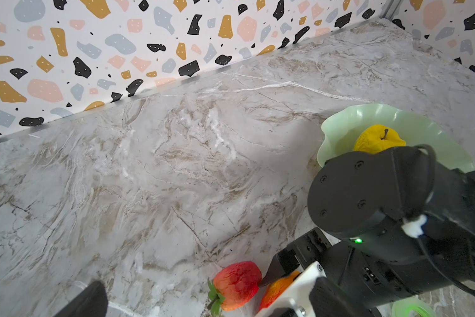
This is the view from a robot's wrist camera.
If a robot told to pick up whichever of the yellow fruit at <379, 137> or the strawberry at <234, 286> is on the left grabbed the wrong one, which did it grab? The yellow fruit.
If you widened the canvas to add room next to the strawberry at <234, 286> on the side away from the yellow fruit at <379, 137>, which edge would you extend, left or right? Left.
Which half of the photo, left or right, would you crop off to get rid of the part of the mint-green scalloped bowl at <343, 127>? Right.
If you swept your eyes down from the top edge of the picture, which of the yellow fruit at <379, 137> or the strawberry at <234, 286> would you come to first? The yellow fruit.
